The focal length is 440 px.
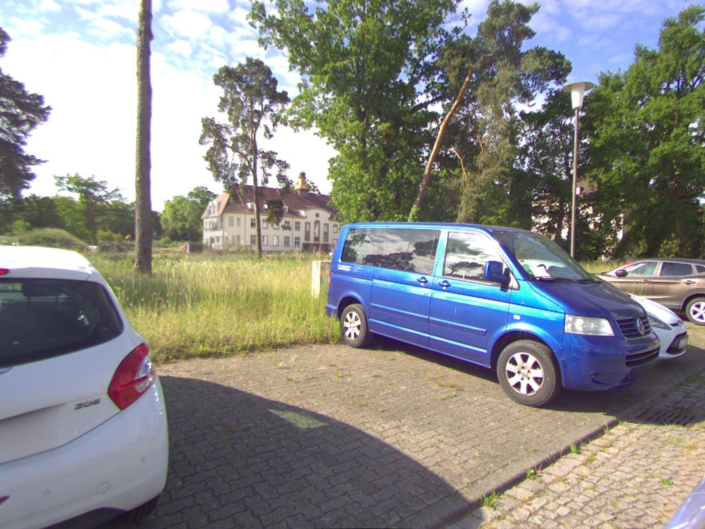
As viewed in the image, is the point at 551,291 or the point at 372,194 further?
the point at 372,194

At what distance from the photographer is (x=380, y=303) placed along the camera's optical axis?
6.34 metres

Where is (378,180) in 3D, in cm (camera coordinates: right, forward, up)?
(215, 3590, 664)

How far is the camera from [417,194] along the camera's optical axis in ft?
115

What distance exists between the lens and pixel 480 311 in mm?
5071

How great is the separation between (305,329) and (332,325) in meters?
0.47

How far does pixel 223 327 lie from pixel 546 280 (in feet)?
15.6

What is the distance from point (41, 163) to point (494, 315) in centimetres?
4485

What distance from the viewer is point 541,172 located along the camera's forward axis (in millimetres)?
39047

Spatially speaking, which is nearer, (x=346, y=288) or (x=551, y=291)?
(x=551, y=291)

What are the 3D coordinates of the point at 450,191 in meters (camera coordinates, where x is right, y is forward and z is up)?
(7.80, 34.25, 5.54)

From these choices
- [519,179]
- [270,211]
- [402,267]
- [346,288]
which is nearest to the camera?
[402,267]

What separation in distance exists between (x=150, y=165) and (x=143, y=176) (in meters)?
0.46

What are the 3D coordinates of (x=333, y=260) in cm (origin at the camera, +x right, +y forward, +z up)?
(-32, 750, 6)

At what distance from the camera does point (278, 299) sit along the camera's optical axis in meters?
8.60

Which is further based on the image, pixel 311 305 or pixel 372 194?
pixel 372 194

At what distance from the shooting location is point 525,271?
15.5 ft

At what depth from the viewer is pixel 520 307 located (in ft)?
15.3

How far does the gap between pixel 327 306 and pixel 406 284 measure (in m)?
2.04

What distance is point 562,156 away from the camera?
4300 cm

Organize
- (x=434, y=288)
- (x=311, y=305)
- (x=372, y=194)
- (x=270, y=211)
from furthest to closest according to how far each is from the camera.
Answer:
1. (x=270, y=211)
2. (x=372, y=194)
3. (x=311, y=305)
4. (x=434, y=288)

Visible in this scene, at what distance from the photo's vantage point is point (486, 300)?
5011mm

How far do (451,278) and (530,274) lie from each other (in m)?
1.02
